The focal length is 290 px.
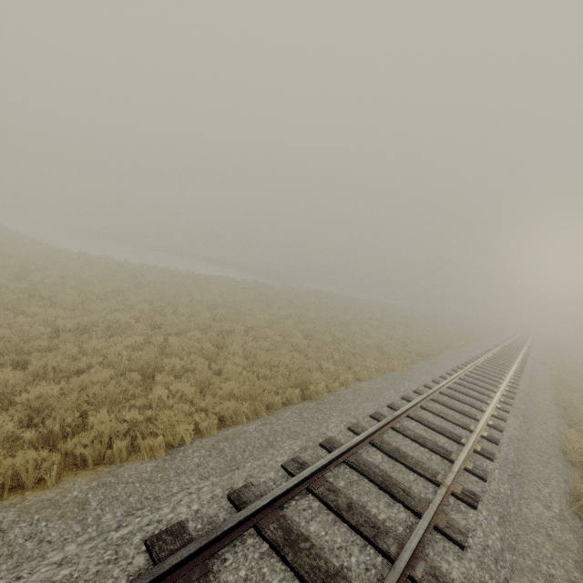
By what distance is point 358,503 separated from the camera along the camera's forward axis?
4305 millimetres

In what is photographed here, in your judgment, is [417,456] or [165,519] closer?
[165,519]

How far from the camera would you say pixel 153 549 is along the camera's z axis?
3043 millimetres

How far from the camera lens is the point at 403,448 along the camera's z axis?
615 cm

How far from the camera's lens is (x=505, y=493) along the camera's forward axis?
5508mm

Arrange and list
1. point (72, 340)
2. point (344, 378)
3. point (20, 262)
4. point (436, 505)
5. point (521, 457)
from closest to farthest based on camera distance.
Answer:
point (436, 505) < point (521, 457) < point (72, 340) < point (344, 378) < point (20, 262)

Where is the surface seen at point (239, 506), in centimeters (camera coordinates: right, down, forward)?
(-68, 280, 378)

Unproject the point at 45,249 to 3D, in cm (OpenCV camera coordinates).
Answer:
(-1972, -339, 2333)

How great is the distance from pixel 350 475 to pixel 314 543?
5.01 ft

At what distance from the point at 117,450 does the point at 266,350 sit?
755 cm

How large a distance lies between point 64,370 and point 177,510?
4931 millimetres

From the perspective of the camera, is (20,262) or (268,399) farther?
(20,262)

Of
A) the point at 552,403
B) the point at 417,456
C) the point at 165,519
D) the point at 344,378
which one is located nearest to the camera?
the point at 165,519

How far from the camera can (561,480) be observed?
6.67 m

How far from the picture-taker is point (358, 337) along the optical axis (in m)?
17.4

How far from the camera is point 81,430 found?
18.1ft

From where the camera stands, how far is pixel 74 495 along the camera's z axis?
366cm

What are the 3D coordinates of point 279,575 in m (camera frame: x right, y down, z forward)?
(-0.13, 3.05, 3.13)

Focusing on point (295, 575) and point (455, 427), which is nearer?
point (295, 575)

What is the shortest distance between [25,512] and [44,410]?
2817 millimetres

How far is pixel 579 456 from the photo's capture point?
25.5ft
